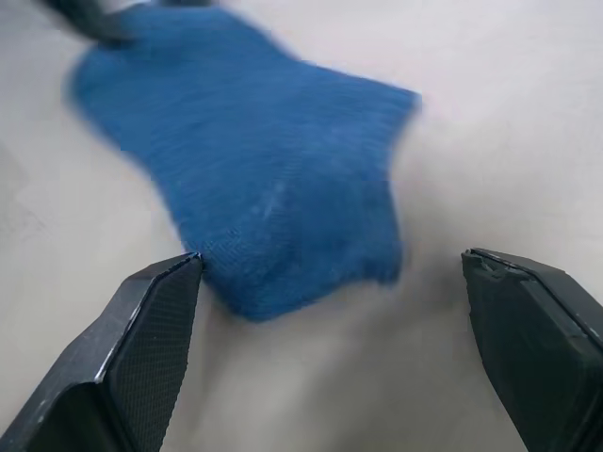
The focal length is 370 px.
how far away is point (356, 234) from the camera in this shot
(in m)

About 0.101 meters from the camera.

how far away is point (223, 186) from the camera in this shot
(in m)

About 0.107 meters from the camera.

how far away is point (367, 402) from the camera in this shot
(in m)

About 0.085 meters from the camera.

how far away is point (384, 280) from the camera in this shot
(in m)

About 0.098 meters from the camera.

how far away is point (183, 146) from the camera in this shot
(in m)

About 0.119 meters from the camera.

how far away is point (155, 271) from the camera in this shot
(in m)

About 0.078 meters from the camera.

